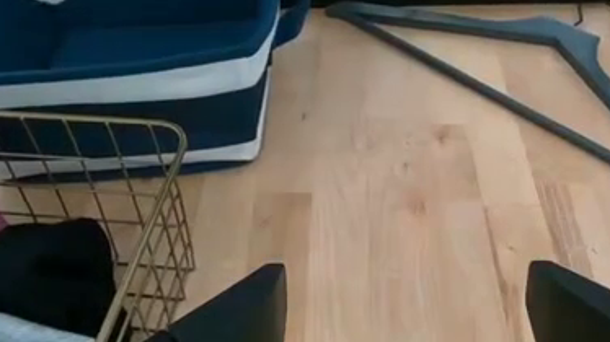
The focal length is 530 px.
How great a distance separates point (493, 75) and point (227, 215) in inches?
11.83

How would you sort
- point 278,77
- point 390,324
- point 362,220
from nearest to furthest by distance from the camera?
point 390,324
point 362,220
point 278,77

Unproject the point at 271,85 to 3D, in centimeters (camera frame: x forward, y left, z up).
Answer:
(54.3, 3.2, 8.6)

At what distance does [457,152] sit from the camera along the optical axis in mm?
460

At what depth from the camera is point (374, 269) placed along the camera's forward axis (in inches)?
15.34

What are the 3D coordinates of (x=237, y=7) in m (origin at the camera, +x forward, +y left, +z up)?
(0.599, 0.073, 0.181)

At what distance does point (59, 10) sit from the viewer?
608mm

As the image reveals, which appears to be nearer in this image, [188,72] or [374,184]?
[188,72]

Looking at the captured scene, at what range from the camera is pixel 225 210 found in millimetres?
441

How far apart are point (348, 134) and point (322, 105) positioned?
49mm

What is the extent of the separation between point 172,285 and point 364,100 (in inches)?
9.87

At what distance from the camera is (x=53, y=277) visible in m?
0.313

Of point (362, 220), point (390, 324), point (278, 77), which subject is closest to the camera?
point (390, 324)

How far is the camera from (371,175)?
45.2cm

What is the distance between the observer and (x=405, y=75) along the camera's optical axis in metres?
0.536

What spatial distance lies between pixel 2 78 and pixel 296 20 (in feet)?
0.735

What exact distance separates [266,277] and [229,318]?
0.062 ft

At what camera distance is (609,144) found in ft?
1.476

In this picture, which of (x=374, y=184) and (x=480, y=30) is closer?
(x=374, y=184)

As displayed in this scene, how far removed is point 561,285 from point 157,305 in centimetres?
34.7

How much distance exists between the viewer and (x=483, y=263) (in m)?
0.384

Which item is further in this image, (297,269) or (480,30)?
(480,30)

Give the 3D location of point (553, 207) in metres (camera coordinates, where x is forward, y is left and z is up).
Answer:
(0.411, -0.202, -0.030)
